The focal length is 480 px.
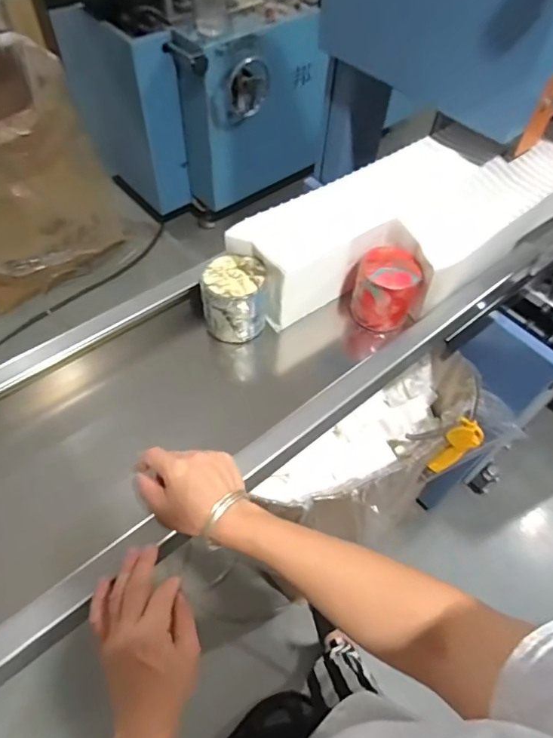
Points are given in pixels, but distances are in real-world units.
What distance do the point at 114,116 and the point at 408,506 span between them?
68.23 inches

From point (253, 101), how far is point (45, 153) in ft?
2.328

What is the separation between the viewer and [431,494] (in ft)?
4.912

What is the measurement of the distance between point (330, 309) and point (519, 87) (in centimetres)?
39.9

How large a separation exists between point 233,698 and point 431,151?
1298 millimetres

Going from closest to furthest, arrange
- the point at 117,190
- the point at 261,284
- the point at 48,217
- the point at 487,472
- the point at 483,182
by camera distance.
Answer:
the point at 261,284 < the point at 483,182 < the point at 487,472 < the point at 48,217 < the point at 117,190

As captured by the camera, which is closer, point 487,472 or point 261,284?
point 261,284

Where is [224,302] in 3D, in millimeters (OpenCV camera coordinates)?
(-68, -87, 631)

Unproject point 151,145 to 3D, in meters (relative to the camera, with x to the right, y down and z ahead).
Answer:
(-0.453, -0.808, 1.755)

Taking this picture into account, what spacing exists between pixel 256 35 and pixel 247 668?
1872mm

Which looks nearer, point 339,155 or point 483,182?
point 483,182

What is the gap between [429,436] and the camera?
86.8 cm

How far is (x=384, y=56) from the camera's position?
813 millimetres

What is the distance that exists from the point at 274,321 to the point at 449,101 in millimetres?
456

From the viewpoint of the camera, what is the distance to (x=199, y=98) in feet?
5.223

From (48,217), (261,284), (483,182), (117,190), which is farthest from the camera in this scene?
(117,190)

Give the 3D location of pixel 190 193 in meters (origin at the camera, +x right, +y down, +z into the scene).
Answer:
(-0.348, -0.709, 1.964)

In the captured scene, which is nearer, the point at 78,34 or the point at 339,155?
the point at 339,155

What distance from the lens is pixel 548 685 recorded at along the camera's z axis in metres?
0.241

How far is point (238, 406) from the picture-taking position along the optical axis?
3.575 feet

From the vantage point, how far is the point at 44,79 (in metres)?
1.623

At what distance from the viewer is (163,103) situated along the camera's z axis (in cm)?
166.3

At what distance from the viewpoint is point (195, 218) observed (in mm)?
2207
